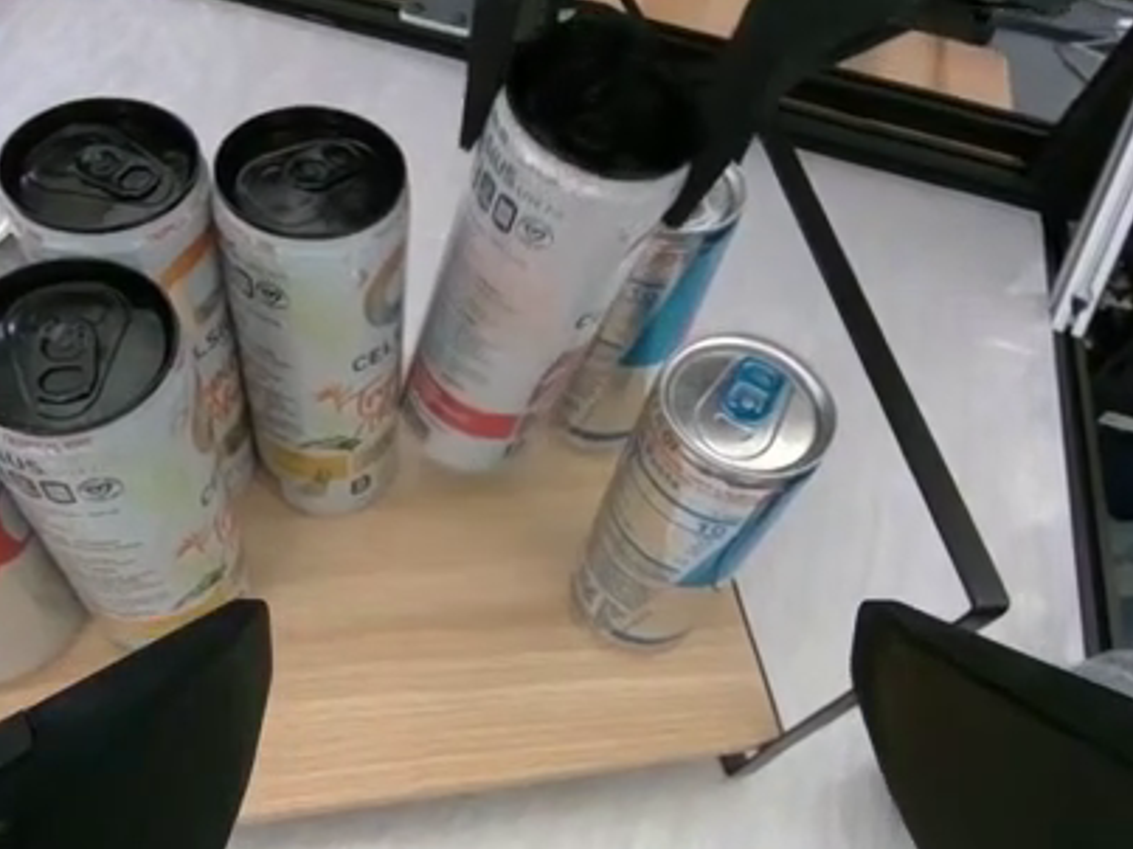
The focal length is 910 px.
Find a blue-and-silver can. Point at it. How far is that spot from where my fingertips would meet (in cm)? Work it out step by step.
Where the fingertips would meet: pixel (556, 637), depth ~ 11.0 cm
Blue-and-silver can: pixel (695, 498), depth ~ 27.1 cm
Ahead = object depth - fingertip depth = 27.1 - 11.0 = 16.1 cm
Right of the fingertips ~ 5.6 cm
Down from the fingertips ~ -1.3 cm
Distance = sqrt(ahead**2 + right**2 + down**2) = sqrt(16.1**2 + 5.6**2 + (-1.3)**2) = 17.1 cm
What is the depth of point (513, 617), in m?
0.360
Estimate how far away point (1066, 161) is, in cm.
55.5
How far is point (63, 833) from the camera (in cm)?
6.3
